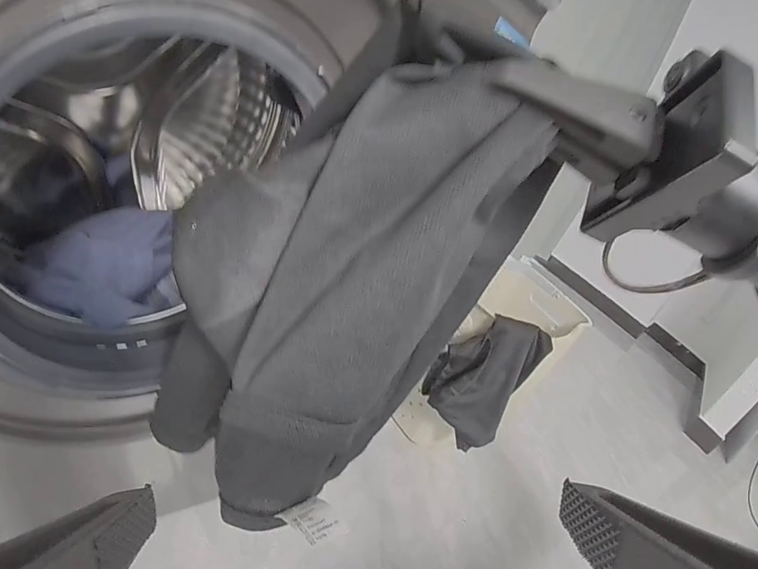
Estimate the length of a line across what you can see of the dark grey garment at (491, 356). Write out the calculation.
True size ≈ 21.1 cm
Edges: (448, 423), (516, 320)
Size in the image = √((516 − 448)² + (423 − 320)²) = 123 px
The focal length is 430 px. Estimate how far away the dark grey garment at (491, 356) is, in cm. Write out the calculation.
Distance from the camera = focal length × true size / size in the image = 430 × 21.1 / 123 = 73.8 cm
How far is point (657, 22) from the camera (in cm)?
157.6
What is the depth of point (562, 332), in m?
0.952
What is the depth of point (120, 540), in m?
0.081
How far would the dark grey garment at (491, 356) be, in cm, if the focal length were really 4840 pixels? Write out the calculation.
Distance from the camera = focal length × true size / size in the image = 4840 × 21.1 / 123 = 830.3 cm
